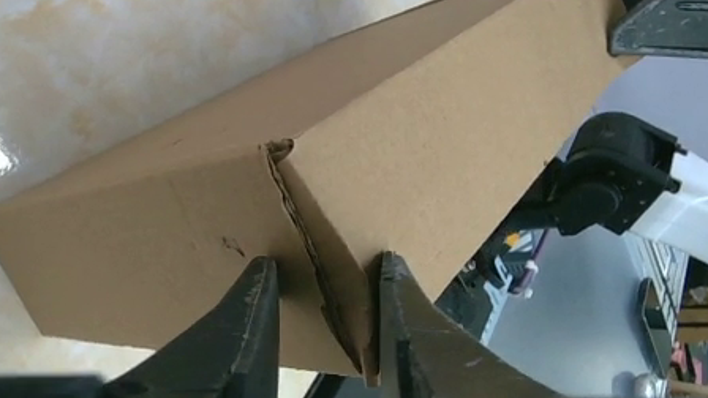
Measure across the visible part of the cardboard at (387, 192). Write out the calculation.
True span: about 23.8 cm
Edge pixels: (83, 339), (602, 90)
Span in the image = sqrt((602 - 83)^2 + (339 - 90)^2) = 576 px
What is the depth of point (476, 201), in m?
0.182
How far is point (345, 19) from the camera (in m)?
0.441
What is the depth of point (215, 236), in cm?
15.4
